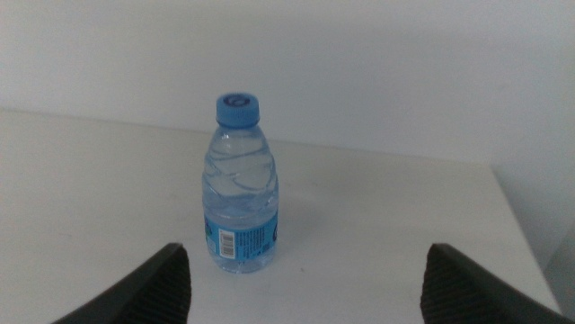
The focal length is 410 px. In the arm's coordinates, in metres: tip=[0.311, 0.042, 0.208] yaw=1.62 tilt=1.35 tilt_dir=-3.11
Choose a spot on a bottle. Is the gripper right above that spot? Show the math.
Bottle: pixel (240, 200)
Going straight down, the gripper lands: below the picture
Gap right in the picture ≈ -0.039 m
Gap up in the picture ≈ 0.169 m
Picture right, in the arm's axes = (cos(yaw), sin(yaw)) = (cos(1.62), sin(1.62)) = (-0.049, 0.999)
Picture up, in the arm's axes = (-sin(yaw), cos(yaw)) = (-0.999, -0.049)
Move = gap right × picture right + gap up × picture up = -0.039 × (-0.049, 0.999) + 0.169 × (-0.999, -0.049) = (-0.167, -0.047) m
New position = tip + move = (0.311, 0.042) + (-0.167, -0.047) = (0.144, -0.005) m
Length of the move = √((-0.167)² + (-0.047)²) = 0.173 m
Lined up (within 0.02 m)? 0.173 ≥ 0.02, so no
